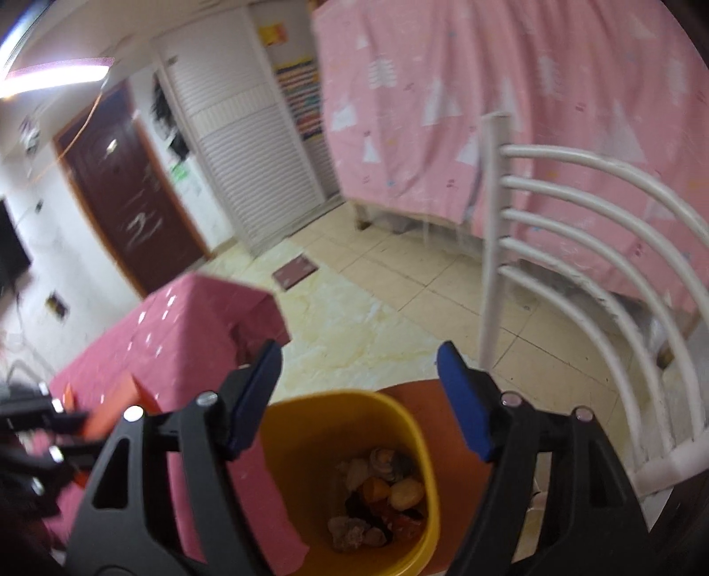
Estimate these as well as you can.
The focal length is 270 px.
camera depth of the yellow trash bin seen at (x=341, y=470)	36.8 cm
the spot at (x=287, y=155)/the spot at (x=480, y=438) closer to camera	the spot at (x=480, y=438)
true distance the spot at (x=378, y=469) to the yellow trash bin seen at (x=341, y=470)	8.8 cm
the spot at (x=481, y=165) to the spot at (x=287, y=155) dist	150.9 cm
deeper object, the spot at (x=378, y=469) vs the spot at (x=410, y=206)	the spot at (x=410, y=206)
